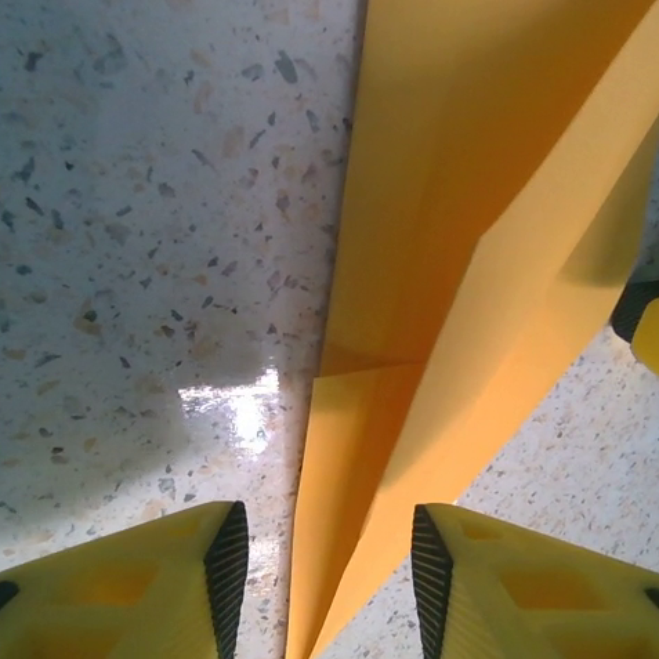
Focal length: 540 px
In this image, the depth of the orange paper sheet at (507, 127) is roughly 4.2 inches.
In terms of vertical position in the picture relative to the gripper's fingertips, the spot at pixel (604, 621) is further down.
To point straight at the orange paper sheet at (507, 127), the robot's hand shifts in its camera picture up.
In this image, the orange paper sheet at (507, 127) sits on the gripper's right.
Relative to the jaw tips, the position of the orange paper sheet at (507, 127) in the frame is higher.
